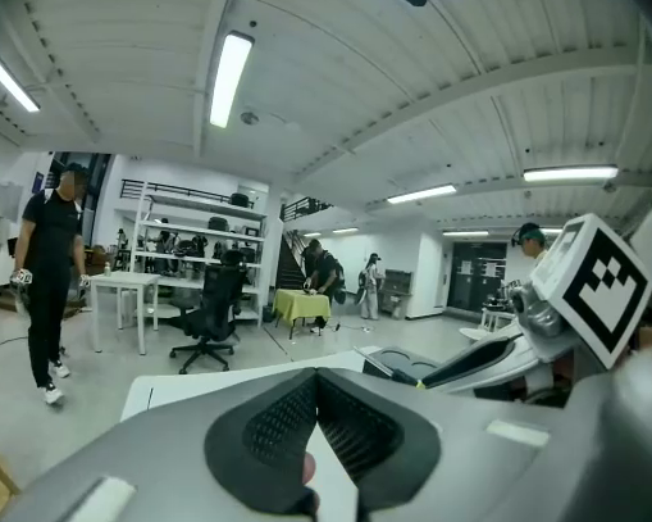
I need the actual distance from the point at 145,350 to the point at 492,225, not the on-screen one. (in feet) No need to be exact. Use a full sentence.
The real-world distance between the point at 145,350 and the point at 492,225 is approximately 23 ft.

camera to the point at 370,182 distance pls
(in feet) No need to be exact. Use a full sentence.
The point at 370,182 has a depth from the camera of 12 ft.

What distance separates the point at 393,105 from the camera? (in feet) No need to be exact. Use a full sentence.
The estimated depth of the point at 393,105 from the camera is 6 ft.

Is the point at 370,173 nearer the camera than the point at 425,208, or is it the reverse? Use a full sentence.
Of the point at 370,173 and the point at 425,208, the camera is closer to the point at 370,173.

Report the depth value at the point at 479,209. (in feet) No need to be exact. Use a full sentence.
From the viewpoint of this photo, the point at 479,209 is 13 ft away.

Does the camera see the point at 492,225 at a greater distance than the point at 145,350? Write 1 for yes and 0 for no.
1

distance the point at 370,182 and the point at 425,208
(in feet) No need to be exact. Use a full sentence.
The estimated distance from the point at 425,208 to the point at 370,182 is 6 ft.

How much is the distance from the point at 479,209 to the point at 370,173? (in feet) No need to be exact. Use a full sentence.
The point at 370,173 lies at a distance from the point at 479,209 of about 9 ft.

